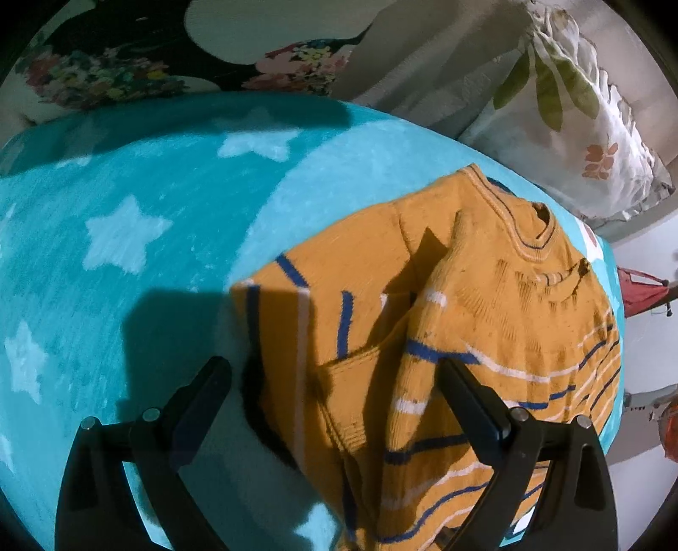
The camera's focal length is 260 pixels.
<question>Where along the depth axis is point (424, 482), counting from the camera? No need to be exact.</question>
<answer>9 centimeters</answer>
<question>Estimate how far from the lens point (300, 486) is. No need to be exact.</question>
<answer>10 centimeters</answer>
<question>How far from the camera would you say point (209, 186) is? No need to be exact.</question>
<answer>13 centimeters</answer>
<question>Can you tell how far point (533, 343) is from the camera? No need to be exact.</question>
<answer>13 centimeters</answer>
